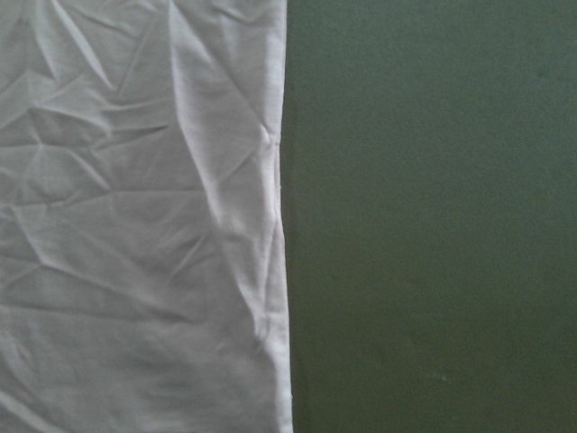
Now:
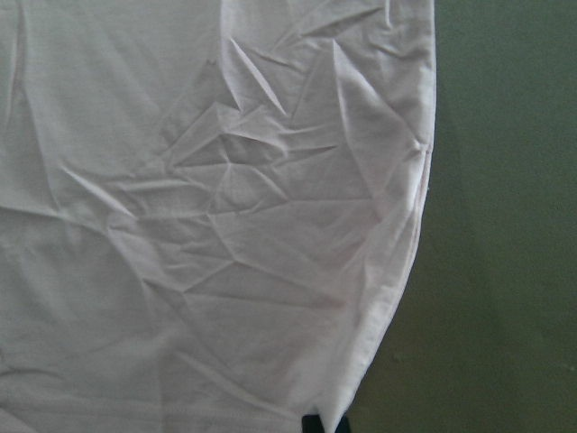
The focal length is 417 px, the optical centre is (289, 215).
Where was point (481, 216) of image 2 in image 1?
[331, 211]
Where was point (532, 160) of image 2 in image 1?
[388, 147]
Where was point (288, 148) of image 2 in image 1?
[113, 127]
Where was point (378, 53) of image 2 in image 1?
[221, 18]
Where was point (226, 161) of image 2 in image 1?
[37, 142]
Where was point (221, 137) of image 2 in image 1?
[30, 112]
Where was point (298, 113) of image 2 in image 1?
[126, 85]
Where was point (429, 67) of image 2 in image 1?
[278, 36]
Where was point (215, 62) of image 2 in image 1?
[27, 21]
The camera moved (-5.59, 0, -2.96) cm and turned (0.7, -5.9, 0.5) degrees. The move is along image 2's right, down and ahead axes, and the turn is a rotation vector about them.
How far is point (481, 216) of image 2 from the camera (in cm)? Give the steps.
Match in image 1: (331, 211)
Lens distortion: small
Corrected for the turn = (331, 211) rotated by (-0.7, 5.9, -0.5) degrees = (375, 216)
Shift in x = 375 - 481 = -106 px
Pixels from centre = 375 - 289 = 86 px
Depth = (focal length * move right - pixels from centre * move ahead) / shift = (417 * (-5.59) - 86 * (-2.96)) / (-106) = (-2331.03 - (-254.56)) / (-106) = -2076.47 / (-106) = 19.6 cm
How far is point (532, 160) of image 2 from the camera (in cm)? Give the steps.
Match in image 1: (388, 147)
Lens distortion: small
Corrected for the turn = (388, 147) rotated by (-0.7, 5.9, -0.5) degrees = (434, 149)
Shift in x = 434 - 532 = -98 px
Pixels from centre = 434 - 289 = 145 px
Depth = (focal length * move right - pixels from centre * move ahead) / shift = (417 * (-5.59) - 145 * (-2.96)) / (-98) = (-2331.03 - (-429.2)) / (-98) = -1901.83 / (-98) = 19.4 cm
